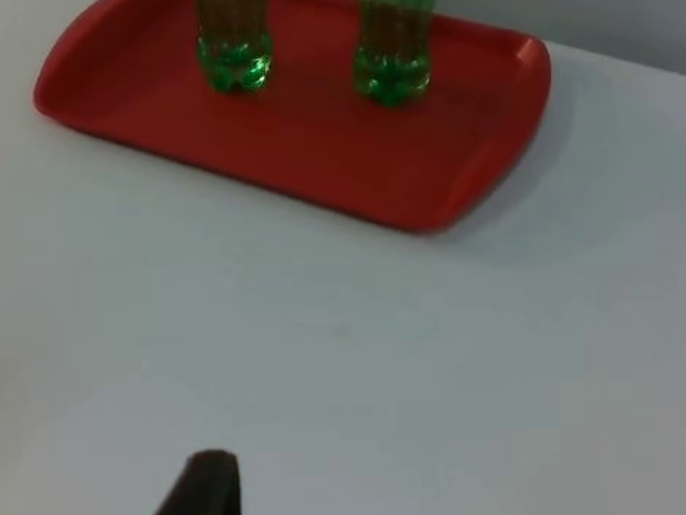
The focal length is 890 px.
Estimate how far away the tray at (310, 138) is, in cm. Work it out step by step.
Actual size: about 38.1 cm
Opposite edges: (58, 39), (525, 146)
Apparent size = sqrt((525 - 58)^2 + (146 - 39)^2) = 479 px
Depth = focal length * actual size / apparent size = 890 * 38.1 / 479 = 70.8 cm
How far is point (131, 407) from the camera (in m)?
0.507
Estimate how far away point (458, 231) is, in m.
0.600
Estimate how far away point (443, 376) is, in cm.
51.4
